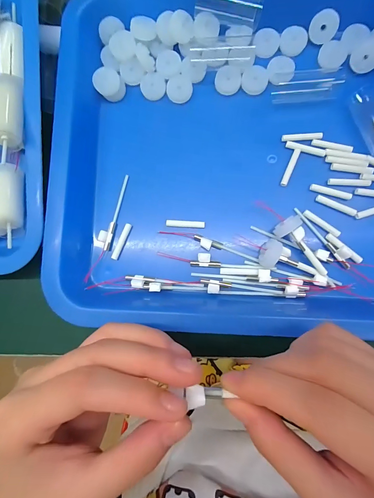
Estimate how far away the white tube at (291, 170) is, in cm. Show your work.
Opposite edges: (298, 148), (282, 186)
Real span ≈ 3.2 cm
Apparent span = √((298 - 282)² + (186 - 148)²) = 41 px
Focal length ≈ 270 px
Depth = focal length · real span / apparent span = 270 · 3.2 / 41 = 21.1 cm
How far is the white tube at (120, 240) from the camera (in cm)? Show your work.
Opposite edges: (130, 224), (113, 259)
Real span ≈ 3.1 cm
Apparent span = √((130 - 113)² + (259 - 224)²) = 39 px
Depth = focal length · real span / apparent span = 270 · 3.1 / 39 = 21.5 cm
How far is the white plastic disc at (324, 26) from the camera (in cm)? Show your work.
Opposite edges: (323, 9), (323, 44)
Real span ≈ 2.7 cm
Apparent span = 44 - 9 = 35 px
Depth = focal length · real span / apparent span = 270 · 2.7 / 35 = 20.8 cm
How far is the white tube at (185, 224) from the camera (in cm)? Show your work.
Opposite edges: (165, 223), (205, 225)
Real span ≈ 3.1 cm
Apparent span = √((205 - 165)² + (225 - 223)²) = 40 px
Depth = focal length · real span / apparent span = 270 · 3.1 / 40 = 20.9 cm
